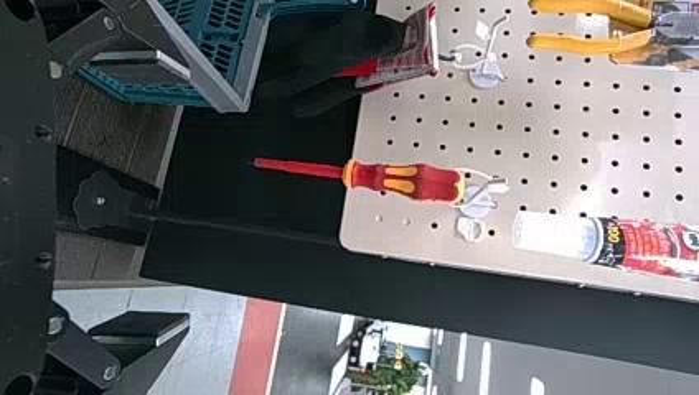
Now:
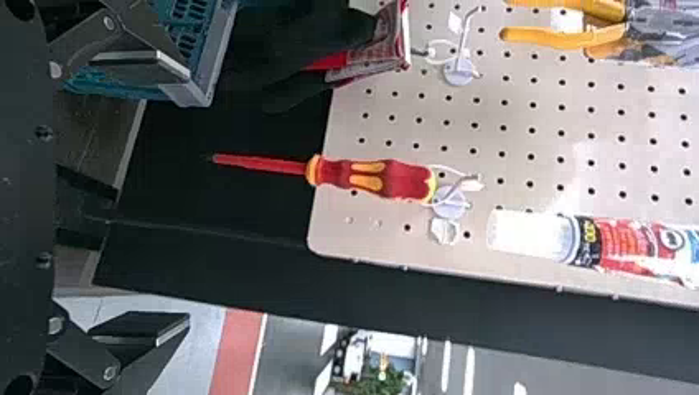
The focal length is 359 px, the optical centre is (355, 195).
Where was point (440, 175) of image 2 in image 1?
[467, 175]
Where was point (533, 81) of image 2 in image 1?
[557, 83]
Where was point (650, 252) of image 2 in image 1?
[672, 253]
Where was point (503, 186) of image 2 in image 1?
[527, 187]
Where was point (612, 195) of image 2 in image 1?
[636, 194]
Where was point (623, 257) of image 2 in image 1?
[646, 257]
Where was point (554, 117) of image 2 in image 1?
[578, 119]
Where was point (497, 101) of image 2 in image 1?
[521, 103]
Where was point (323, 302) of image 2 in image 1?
[354, 295]
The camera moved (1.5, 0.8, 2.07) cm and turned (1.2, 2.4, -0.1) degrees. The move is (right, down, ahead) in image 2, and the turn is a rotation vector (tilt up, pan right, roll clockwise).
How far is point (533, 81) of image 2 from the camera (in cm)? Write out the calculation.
Same point in image 1: (557, 83)
Lens distortion: small
With the camera's turn undone = (557, 83) rotated by (-1.2, -2.4, 0.1) degrees = (537, 94)
Parallax in y = 94 - 81 = 13 px
Pixels from centre = 94 - 195 = -101 px
Depth = (focal length × move down - pixels from centre × move ahead) / parallax = (359 × 0.8 - (-101) × 2.07) / 13 = (287.2 - (-209.07)) / 13 = 496.27 / 13 = 38.2 cm
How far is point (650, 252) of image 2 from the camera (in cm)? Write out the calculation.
Same point in image 1: (672, 253)
Lens distortion: small
With the camera's turn undone = (672, 253) rotated by (-1.2, -2.4, 0.1) degrees = (647, 259)
Parallax in y = 259 - 252 = 7 px, too small to triangulate
Depth ≈ 23.5 cm
